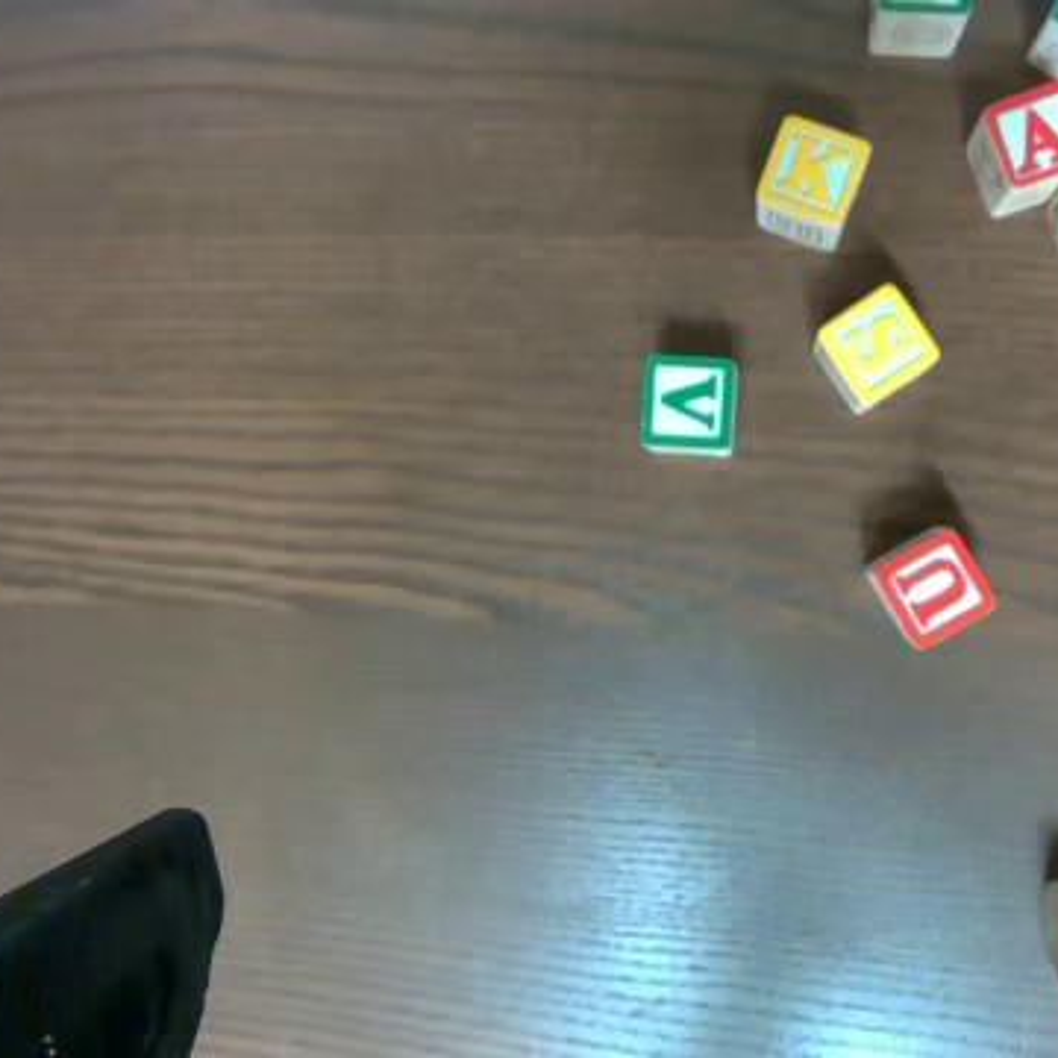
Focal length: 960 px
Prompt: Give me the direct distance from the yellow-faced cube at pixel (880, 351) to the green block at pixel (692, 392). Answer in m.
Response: approx. 0.063 meters

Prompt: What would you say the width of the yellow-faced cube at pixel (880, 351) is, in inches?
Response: approx. 1.3 inches

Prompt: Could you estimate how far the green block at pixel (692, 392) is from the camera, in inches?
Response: approx. 12.5 inches

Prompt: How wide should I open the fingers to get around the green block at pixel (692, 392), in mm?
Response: approx. 30 millimeters

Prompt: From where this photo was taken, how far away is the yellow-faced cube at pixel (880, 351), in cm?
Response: approx. 31.2 centimeters

